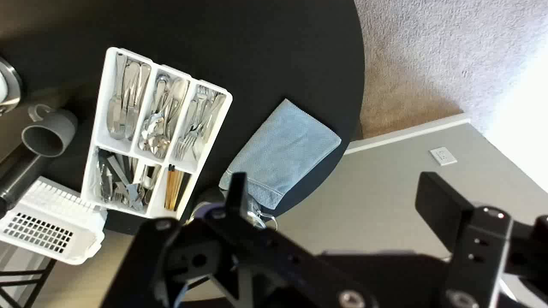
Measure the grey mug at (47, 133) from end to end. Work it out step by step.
Real span: about 11.2 cm
Endpoints: (42, 155), (54, 110)
Apparent span = sqrt((54 - 42)^2 + (155 - 110)^2) = 47 px
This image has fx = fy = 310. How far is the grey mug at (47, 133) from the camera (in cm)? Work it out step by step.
Distance from the camera = focal length * real span / apparent span = 310 * 11.2 / 47 = 73.9 cm
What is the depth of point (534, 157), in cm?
202.4
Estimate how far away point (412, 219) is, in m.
1.35
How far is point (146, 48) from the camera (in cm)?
72.2
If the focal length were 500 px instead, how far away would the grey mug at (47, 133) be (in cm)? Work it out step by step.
Distance from the camera = focal length * real span / apparent span = 500 * 11.2 / 47 = 119.1 cm
